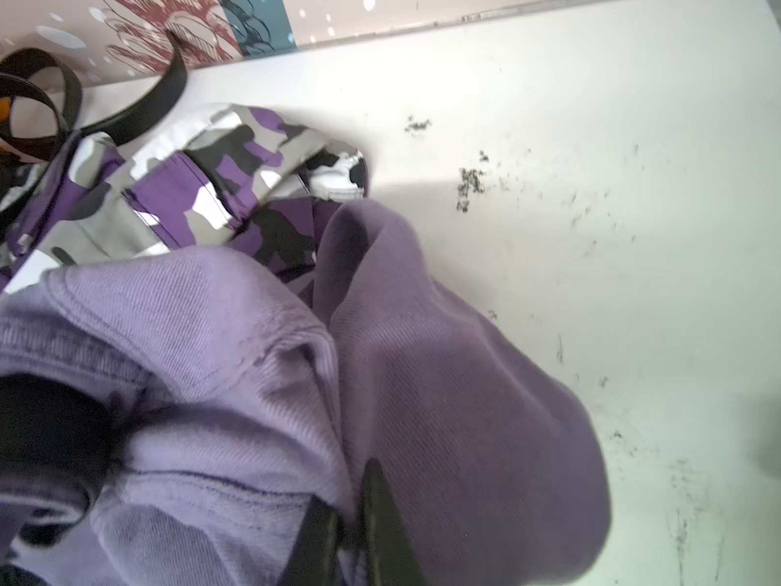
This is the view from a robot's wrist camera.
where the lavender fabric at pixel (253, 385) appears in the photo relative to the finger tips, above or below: Above
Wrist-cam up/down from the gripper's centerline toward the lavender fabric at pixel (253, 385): Up
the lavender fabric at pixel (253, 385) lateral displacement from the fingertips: Left: 27 mm
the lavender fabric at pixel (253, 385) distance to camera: 89 mm
